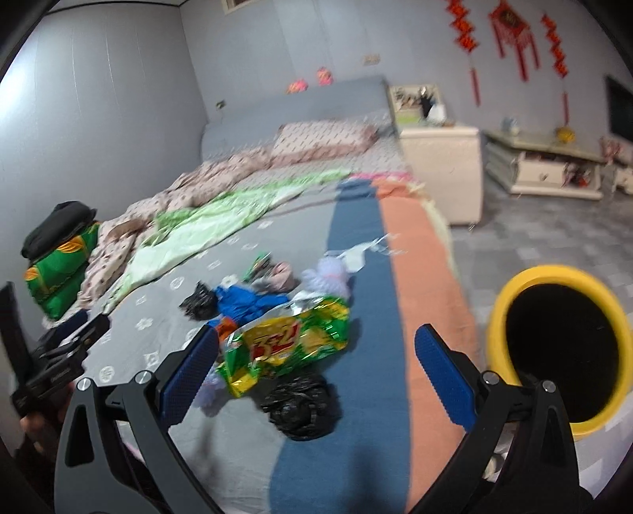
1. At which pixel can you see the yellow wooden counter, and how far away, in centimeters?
yellow wooden counter not visible
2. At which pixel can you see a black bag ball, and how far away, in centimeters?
(301, 407), 20.1 cm
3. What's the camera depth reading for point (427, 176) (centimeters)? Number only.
118.0
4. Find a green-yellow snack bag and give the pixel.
(285, 344)
